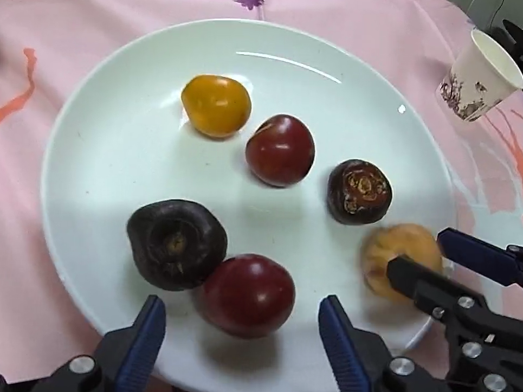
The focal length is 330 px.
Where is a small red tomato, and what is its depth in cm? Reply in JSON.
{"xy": [281, 151], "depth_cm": 17.7}
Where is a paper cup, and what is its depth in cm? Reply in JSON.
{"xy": [483, 75], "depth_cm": 21.9}
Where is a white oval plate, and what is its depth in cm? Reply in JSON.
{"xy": [124, 149], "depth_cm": 19.1}
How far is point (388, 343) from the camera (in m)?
0.16
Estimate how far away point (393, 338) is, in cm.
15.8
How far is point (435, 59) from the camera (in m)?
0.31
